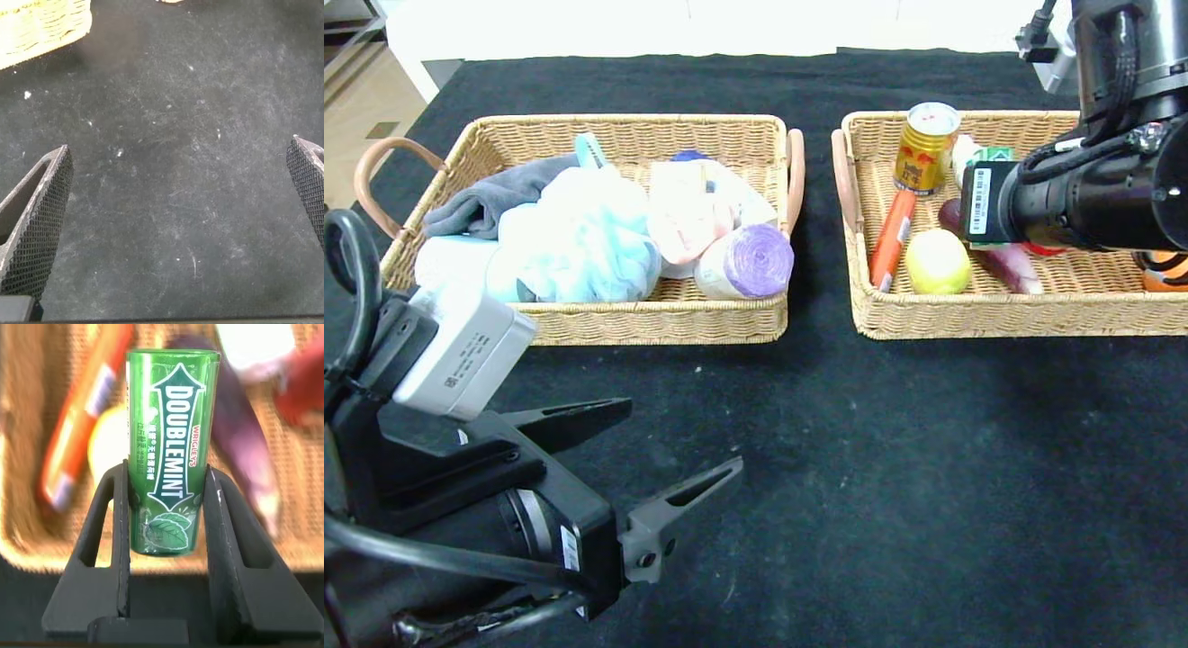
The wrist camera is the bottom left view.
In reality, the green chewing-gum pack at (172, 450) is 1 inch wide.
